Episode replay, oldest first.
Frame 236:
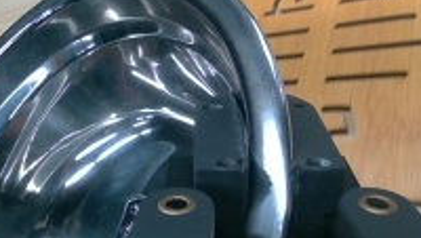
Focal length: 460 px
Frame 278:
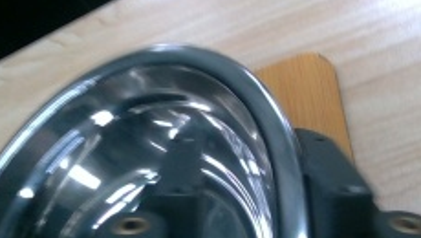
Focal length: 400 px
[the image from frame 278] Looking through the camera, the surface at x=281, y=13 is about 193 millimetres away.
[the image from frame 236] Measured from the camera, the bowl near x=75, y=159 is 173 millimetres away.
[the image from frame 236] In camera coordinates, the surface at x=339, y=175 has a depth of 77 millimetres.
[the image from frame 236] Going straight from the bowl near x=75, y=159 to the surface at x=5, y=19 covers 326 millimetres.
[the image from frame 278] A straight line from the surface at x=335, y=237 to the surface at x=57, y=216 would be 121 millimetres long.
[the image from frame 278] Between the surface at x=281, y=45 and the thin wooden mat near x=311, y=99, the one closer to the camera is the thin wooden mat near x=311, y=99.
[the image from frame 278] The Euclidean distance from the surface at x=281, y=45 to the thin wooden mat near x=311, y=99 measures 40 millimetres.
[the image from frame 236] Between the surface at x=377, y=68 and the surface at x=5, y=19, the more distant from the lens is the surface at x=5, y=19.
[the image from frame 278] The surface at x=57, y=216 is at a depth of 157 millimetres.
